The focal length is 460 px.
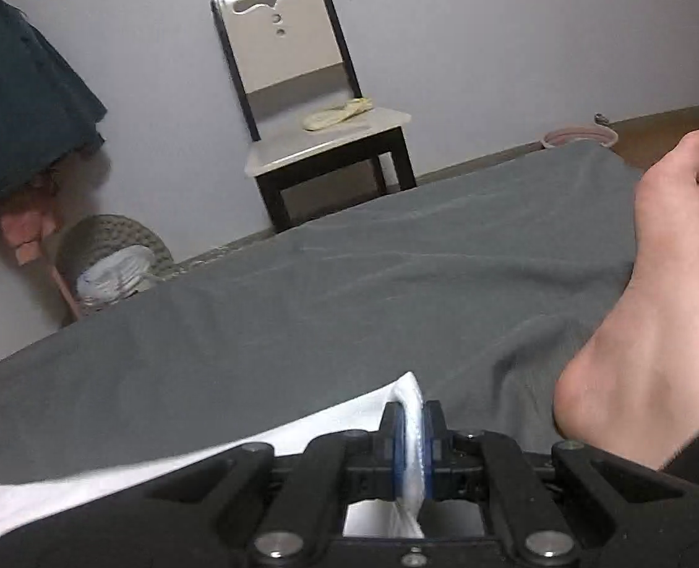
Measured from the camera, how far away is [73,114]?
3.533 ft

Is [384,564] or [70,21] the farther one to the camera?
[70,21]

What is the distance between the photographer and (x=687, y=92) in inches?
66.96

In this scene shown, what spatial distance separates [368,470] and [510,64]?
1.785 metres

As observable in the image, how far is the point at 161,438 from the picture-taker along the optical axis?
0.246 metres

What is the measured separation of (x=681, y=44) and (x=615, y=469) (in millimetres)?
2441

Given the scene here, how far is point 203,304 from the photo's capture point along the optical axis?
361mm

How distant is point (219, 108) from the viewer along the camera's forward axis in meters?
1.440

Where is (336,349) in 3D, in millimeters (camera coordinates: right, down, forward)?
(-8, 38, 269)

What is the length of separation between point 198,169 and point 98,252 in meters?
0.443

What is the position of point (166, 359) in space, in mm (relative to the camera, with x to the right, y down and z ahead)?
(-133, 52, 313)

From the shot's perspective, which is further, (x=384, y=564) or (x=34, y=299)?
(x=34, y=299)

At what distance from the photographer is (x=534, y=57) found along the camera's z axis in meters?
1.533

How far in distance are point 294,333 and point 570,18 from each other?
1844mm

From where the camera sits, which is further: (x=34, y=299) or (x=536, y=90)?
(x=536, y=90)

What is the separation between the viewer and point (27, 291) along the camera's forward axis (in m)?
1.267

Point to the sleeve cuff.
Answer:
[414, 432]

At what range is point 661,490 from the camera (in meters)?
0.061
